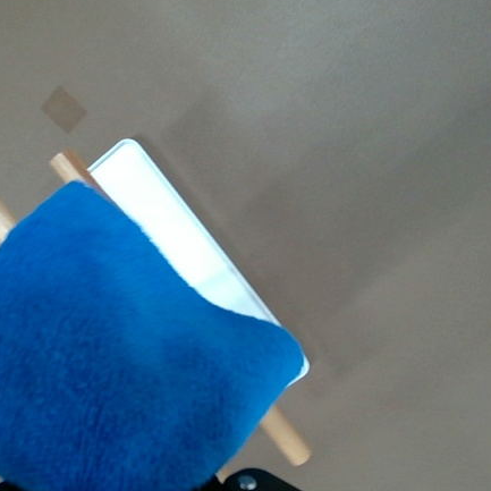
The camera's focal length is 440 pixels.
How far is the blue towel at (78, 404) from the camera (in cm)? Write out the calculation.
Real size: about 6.6 cm
Endpoints: (19, 486), (175, 273)
Apparent size = sqrt((175 - 19)^2 + (486 - 273)^2) = 264 px
Distance from the camera = focal length * real size / apparent size = 440 * 6.6 / 264 = 11.0 cm
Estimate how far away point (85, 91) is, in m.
0.338
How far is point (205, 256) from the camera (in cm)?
35.2
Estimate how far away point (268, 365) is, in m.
0.115
